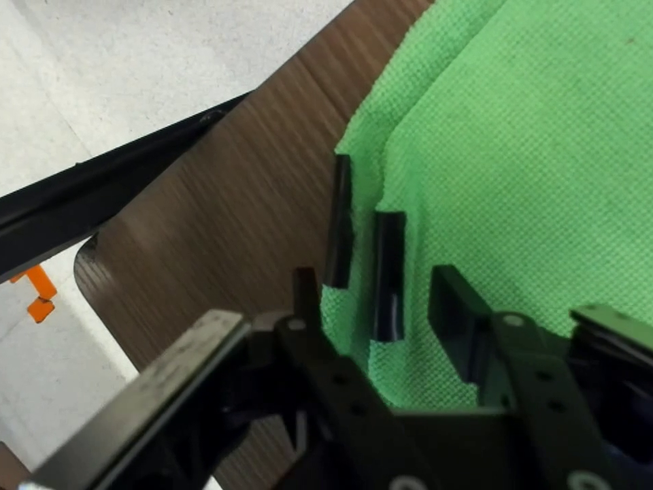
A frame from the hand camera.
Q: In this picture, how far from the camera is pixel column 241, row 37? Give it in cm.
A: 85.8
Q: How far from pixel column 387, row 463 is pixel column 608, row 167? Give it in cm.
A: 13.4
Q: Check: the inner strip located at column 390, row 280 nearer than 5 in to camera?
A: no
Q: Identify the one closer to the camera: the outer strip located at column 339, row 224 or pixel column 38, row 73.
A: outer strip located at column 339, row 224
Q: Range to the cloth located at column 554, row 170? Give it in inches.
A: 6.6
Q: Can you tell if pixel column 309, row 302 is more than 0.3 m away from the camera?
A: no
